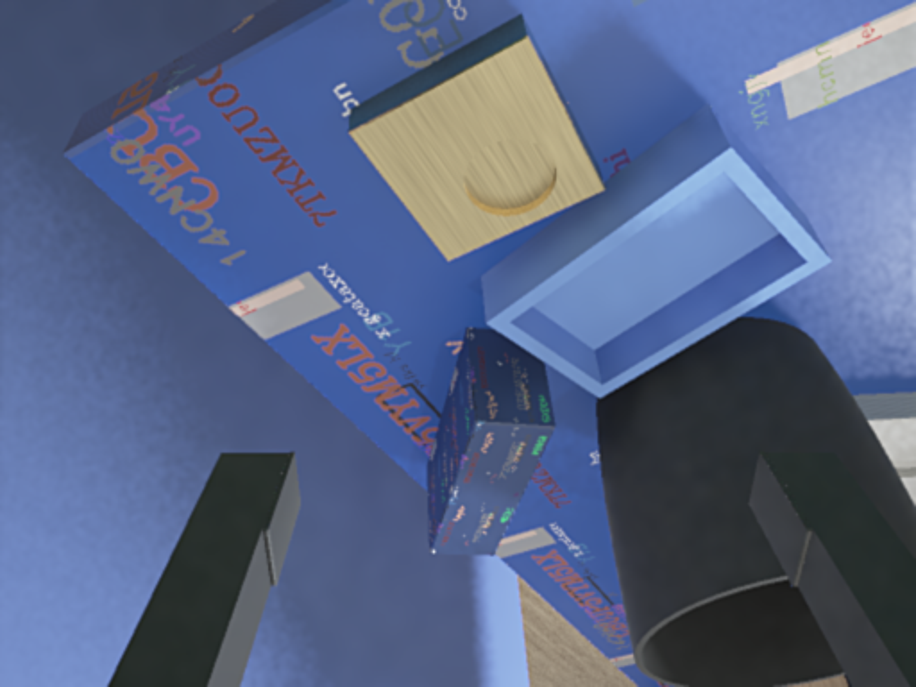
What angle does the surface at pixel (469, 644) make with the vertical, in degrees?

0

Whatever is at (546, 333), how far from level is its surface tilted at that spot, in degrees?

89

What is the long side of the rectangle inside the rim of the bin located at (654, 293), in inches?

3.8

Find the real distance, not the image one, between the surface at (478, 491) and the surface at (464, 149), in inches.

6.3

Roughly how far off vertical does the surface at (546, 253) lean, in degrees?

0

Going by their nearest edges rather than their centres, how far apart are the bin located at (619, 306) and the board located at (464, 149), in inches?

0.3

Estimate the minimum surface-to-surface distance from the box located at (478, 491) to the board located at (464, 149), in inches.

2.1

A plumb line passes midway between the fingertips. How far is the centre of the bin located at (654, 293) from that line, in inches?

5.0

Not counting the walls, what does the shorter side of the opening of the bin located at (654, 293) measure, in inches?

2.4

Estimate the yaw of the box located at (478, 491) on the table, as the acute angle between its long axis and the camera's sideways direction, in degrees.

79

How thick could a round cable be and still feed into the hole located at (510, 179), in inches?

1.3

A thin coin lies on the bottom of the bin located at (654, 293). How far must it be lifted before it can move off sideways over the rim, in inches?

0.8

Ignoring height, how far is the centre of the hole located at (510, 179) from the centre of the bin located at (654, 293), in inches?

2.9

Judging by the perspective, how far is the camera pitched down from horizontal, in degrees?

42

